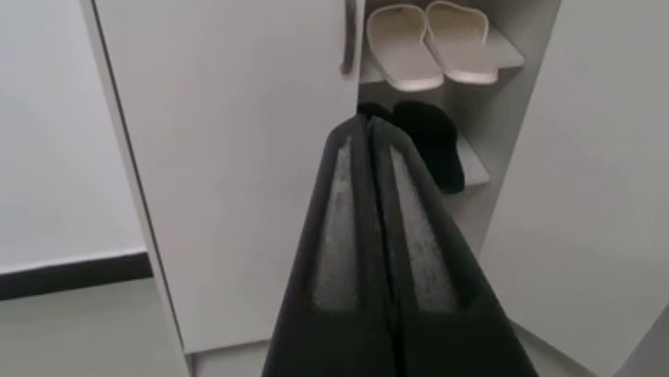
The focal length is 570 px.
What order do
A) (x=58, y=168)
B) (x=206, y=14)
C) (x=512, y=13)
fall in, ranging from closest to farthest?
(x=206, y=14) → (x=512, y=13) → (x=58, y=168)

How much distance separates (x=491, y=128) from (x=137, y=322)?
703 millimetres

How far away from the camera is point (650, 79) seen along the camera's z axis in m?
0.59

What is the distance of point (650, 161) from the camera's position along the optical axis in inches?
25.22

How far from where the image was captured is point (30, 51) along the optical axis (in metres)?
0.75

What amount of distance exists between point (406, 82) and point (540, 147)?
0.21 meters

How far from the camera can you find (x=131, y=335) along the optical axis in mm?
1022

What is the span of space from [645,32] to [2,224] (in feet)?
3.17

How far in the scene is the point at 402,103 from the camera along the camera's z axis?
3.052 feet

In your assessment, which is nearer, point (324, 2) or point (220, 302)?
point (324, 2)

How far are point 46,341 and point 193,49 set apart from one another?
742mm

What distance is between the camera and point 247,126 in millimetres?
585

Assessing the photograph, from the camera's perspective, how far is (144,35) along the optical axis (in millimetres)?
485

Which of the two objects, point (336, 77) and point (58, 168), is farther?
point (58, 168)

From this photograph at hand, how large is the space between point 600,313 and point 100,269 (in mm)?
841

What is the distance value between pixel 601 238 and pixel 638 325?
5.49 inches

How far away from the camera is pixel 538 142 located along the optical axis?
0.72 metres

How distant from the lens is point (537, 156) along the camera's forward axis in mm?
728

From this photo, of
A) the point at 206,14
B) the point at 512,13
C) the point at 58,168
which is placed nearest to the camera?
the point at 206,14

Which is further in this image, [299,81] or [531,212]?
[531,212]

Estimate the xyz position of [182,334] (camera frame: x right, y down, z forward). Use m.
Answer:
(-0.212, 0.201, 0.799)

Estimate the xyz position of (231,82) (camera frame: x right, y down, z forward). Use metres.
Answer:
(-0.100, -0.102, 0.543)

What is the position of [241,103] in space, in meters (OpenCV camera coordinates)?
(-0.093, -0.085, 0.564)
